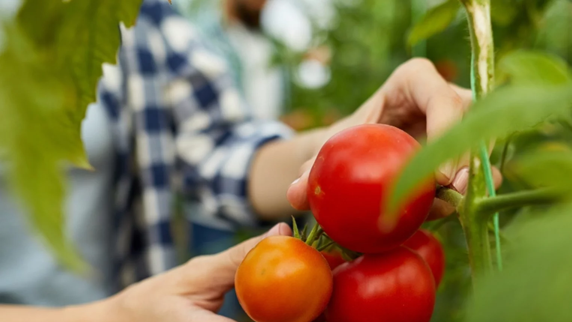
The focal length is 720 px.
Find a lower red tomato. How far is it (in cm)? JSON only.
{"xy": [384, 295], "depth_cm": 42.7}
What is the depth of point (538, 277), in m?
0.23
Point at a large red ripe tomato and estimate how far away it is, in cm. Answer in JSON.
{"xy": [366, 187], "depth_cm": 39.9}
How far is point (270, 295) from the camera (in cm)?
41.1
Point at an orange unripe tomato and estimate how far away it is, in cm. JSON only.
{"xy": [283, 283], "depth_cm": 40.4}
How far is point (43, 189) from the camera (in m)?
0.25
